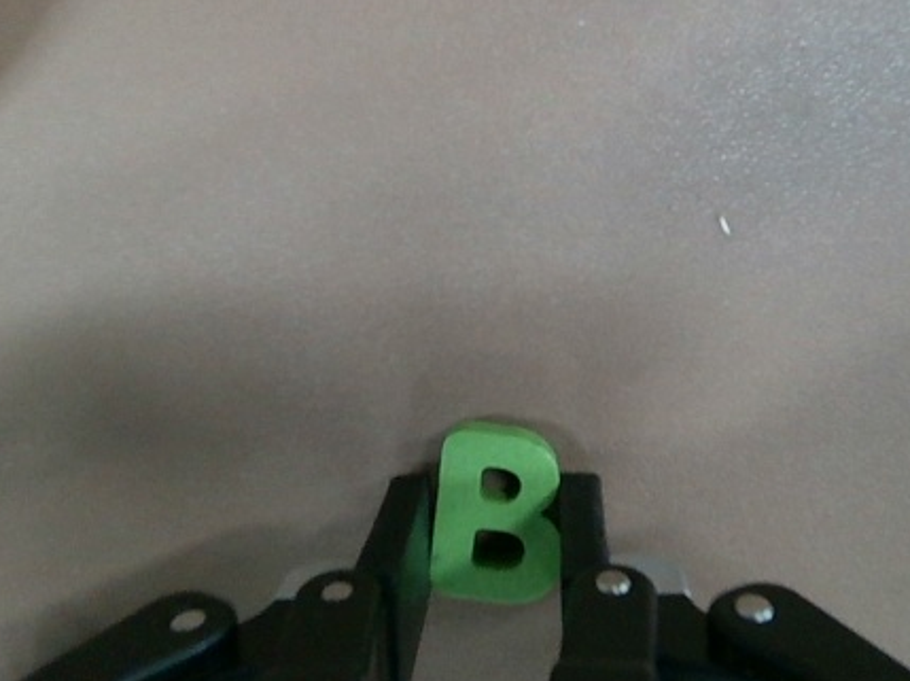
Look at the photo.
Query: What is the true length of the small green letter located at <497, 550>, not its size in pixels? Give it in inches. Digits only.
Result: 1.3
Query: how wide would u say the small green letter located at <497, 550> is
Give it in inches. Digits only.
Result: 0.8
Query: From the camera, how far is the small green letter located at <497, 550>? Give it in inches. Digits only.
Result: 6.2
